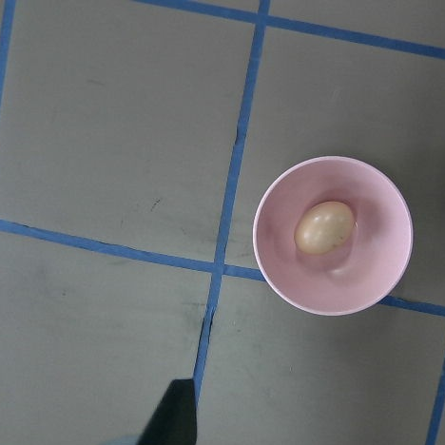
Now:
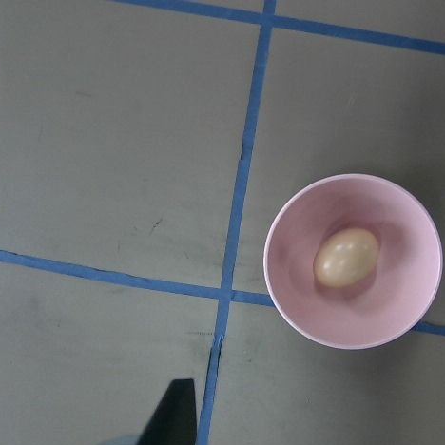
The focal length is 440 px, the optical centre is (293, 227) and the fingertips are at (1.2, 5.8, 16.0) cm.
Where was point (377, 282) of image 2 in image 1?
[353, 253]
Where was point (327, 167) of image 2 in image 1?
[313, 152]
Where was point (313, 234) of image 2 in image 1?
[296, 209]
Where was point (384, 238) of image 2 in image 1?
[359, 212]
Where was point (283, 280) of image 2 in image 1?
[270, 252]
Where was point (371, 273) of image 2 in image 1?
[347, 243]
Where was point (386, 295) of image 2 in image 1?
[361, 265]
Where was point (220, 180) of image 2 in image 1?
[216, 163]
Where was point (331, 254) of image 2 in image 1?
[310, 224]
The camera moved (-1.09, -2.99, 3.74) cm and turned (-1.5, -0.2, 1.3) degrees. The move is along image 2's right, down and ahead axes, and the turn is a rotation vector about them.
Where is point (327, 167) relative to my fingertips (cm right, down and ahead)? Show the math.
In image 1: (313, 152)
Lens distortion: small
Without the rotation = (313, 152) rotated by (1.5, 0.2, -1.3) degrees = (313, 140)
Disparity in y = 140 − 167 = -27 px
Pixels from centre = 140 − 227 = -87 px
Depth = (focal length × move down − pixels from centre × move ahead) / disparity = (440 × (-2.99) − (-87) × 3.74) / (-27) = (-1315.6 − (-325.38)) / (-27) = -990.22 / (-27) = 36.7 cm
Right of the camera = (x − centre x) × depth / focal length = (327 − 293) × 36.7 / 440 = 2.8 cm
Down from the camera = (y − centre y) × depth / focal length = (167 − 227) × 36.7 / 440 = -5.0 cm
From the fingertips = (right, down, depth) − fingertips = (2.8, -5.0, 36.7) − (1.2, 5.8, 16.0) = (1.6, -10.8, 20.7) cm
Between the fingers? no
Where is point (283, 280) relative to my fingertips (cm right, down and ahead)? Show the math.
In image 1: (270, 252)
Lens distortion: small
Without the rotation = (270, 252) rotated by (1.5, 0.2, -1.3) degrees = (272, 241)
Disparity in y = 241 − 280 = -39 px
Pixels from centre = 241 − 227 = 14 px
Depth = (focal length × move down − pixels from centre × move ahead) / disparity = (440 × (-2.99) − 14 × 3.74) / (-39) = (-1315.6 − 52.36) / (-39) = -1367.96 / (-39) = 35.1 cm
Right of the camera = (x − centre x) × depth / focal length = (283 − 293) × 35.1 / 440 = -0.8 cm
Down from the camera = (y − centre y) × depth / focal length = (280 − 227) × 35.1 / 440 = 4.2 cm
From the fingertips = (right, down, depth) − fingertips = (-0.8, 4.2, 35.1) − (1.2, 5.8, 16.0) = (-2.0, -1.6, 19.1) cm
Between the fingers? no
